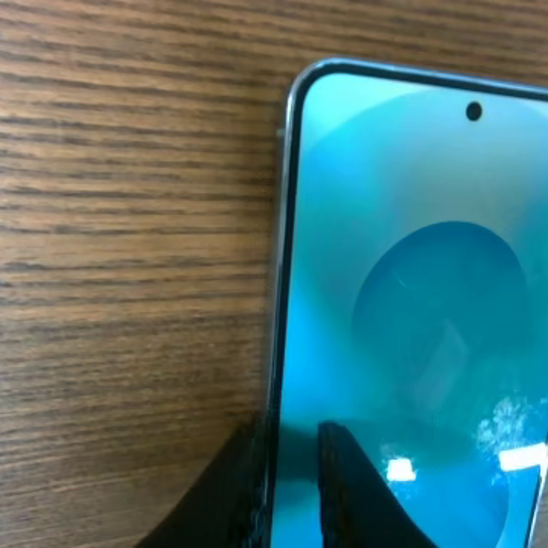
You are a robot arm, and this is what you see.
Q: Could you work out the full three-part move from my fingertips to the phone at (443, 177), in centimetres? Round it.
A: Right 3 cm, then up 5 cm, then forward 1 cm.
